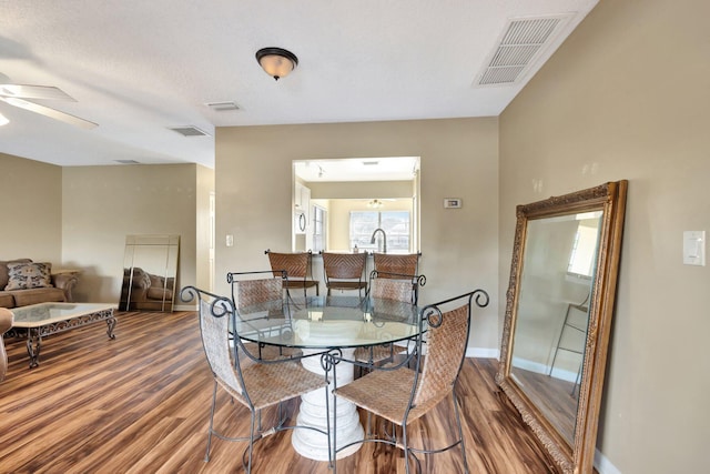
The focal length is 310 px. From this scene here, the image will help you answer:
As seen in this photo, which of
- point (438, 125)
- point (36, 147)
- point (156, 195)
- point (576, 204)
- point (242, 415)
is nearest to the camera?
point (576, 204)

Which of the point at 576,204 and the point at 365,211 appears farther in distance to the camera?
the point at 365,211

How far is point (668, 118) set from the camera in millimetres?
1204

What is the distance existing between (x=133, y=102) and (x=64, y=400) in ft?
8.27

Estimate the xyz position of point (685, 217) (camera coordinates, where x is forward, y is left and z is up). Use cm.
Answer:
(116, -123, 7)

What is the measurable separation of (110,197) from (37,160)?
1.13 metres

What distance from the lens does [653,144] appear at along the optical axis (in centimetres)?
128

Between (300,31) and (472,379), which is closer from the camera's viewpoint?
(300,31)

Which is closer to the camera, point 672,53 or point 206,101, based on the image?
point 672,53

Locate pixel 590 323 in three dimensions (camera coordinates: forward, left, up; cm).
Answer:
(150, -114, -42)

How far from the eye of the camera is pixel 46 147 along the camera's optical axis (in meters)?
4.36

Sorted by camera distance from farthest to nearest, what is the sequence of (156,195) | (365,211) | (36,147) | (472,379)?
(365,211), (156,195), (36,147), (472,379)

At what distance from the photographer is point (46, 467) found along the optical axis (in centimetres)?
160

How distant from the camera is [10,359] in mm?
3027

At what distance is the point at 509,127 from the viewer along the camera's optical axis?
287cm

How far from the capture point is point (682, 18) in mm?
1142

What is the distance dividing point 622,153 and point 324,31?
1.74 meters

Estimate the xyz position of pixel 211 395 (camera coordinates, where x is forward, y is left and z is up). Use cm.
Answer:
(235, 108, -120)

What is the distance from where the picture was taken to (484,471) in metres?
1.58

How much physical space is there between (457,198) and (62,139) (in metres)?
4.97

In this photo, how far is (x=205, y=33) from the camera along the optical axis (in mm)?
1910

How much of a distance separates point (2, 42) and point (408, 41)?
8.47 ft

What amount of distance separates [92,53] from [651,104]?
3.20 m
